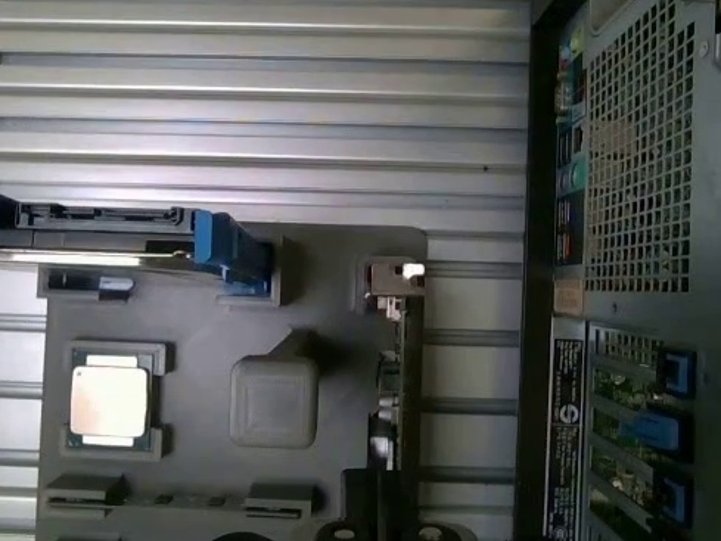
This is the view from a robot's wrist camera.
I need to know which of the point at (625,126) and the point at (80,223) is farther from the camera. The point at (625,126).
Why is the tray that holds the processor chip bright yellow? The tray is not bright yellow; it is dark grey.
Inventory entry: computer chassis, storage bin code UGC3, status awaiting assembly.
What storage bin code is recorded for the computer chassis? UGC3
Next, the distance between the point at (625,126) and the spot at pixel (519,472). ~19.0 centimetres.
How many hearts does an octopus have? An octopus has three hearts.
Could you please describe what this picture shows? The picture shows a dark grey tray holding computer components on a ribbed metallic surface, with a computer chassis along the right side.
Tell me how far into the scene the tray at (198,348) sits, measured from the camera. ~33.0 centimetres.
